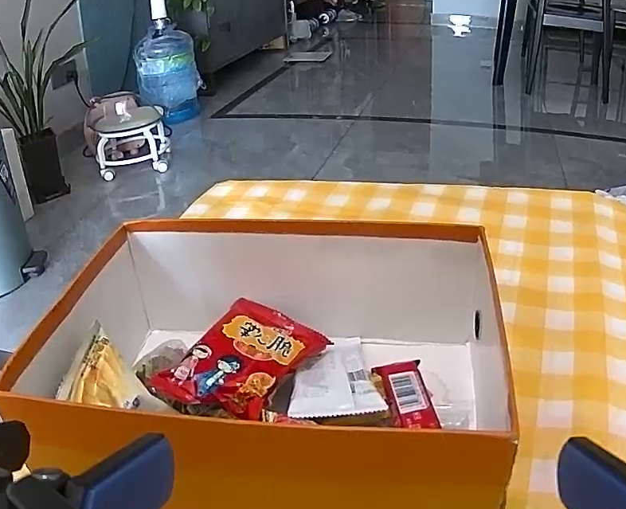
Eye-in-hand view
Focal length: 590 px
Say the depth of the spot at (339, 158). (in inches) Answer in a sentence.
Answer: The z-distance from the camera to the spot at (339, 158) is 79.5 inches.
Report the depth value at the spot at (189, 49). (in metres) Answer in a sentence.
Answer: From where the picture was taken, the spot at (189, 49) is about 2.428 metres away.
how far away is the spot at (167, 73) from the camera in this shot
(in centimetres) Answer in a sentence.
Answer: The z-distance from the camera to the spot at (167, 73) is 237.3 centimetres.
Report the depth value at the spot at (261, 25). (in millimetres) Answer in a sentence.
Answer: The depth of the spot at (261, 25) is 3345 millimetres.
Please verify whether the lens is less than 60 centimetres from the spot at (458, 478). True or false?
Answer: true
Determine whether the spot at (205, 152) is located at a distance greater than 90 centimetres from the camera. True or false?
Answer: true
